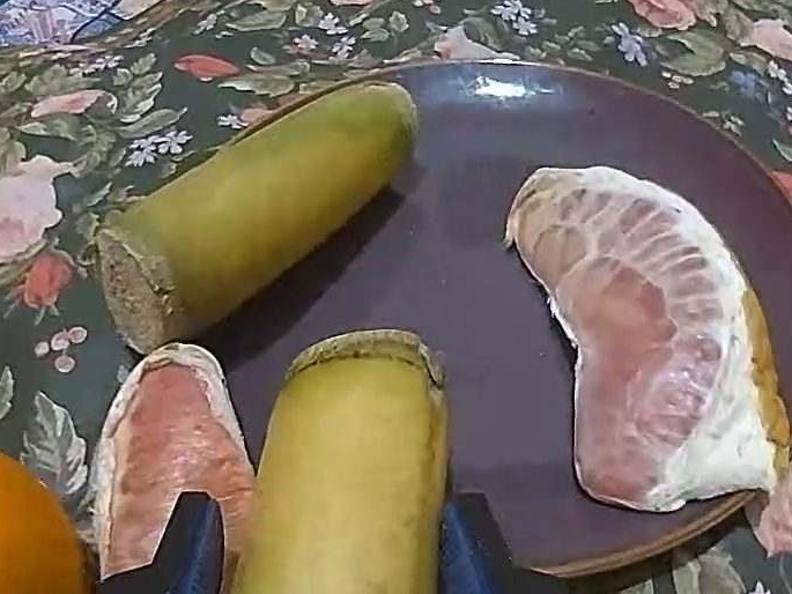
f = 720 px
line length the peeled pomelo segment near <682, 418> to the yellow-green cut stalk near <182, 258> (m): 0.119
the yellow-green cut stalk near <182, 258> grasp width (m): 0.037
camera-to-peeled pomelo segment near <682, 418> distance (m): 0.144
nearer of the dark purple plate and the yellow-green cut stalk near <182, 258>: yellow-green cut stalk
